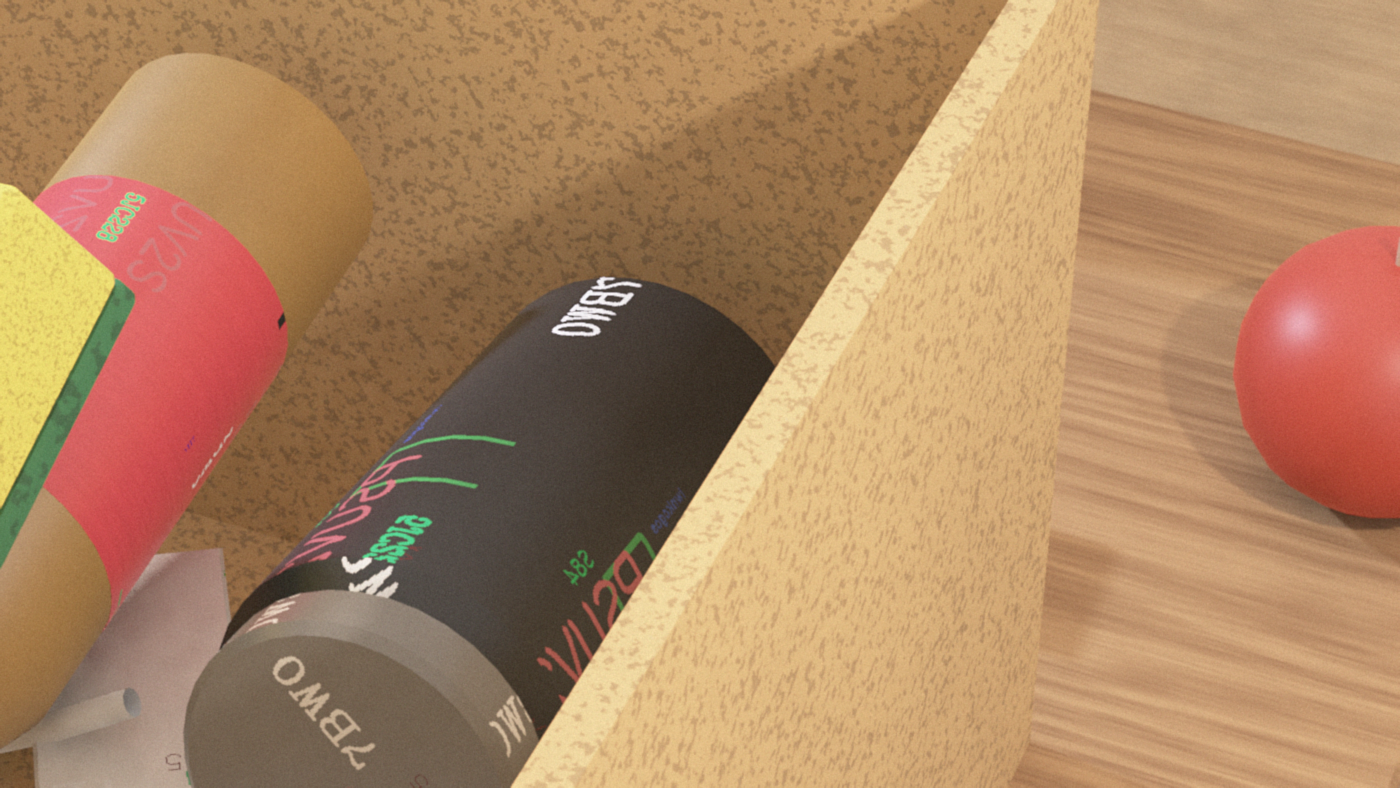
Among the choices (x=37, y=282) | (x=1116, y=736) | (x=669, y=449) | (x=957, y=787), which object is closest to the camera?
(x=37, y=282)

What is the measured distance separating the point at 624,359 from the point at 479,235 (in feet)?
0.31

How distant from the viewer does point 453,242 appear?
0.87 metres

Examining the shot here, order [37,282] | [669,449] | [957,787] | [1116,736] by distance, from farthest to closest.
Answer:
[1116,736]
[957,787]
[669,449]
[37,282]

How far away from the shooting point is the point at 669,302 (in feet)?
2.65

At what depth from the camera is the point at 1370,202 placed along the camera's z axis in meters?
1.07

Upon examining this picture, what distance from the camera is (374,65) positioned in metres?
0.85

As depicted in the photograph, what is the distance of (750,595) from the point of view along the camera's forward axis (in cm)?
65.1

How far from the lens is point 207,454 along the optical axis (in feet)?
2.57

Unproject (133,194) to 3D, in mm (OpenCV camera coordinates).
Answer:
(-112, -39, 788)

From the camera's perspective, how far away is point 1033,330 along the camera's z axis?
0.80 meters

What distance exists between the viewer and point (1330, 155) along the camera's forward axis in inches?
42.65

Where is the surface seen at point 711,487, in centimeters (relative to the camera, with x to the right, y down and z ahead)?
(0.2, 1.5, 63.9)

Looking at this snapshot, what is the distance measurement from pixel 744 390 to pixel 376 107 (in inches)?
4.56

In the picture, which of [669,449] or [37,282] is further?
[669,449]

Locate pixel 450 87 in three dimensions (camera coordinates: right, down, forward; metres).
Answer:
(-0.053, -0.065, 0.847)

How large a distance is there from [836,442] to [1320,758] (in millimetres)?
267

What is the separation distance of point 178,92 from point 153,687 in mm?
123

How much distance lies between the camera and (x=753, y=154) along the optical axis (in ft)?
2.71

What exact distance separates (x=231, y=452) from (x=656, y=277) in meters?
0.14

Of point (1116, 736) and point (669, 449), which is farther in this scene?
point (1116, 736)

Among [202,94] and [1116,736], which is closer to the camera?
[202,94]
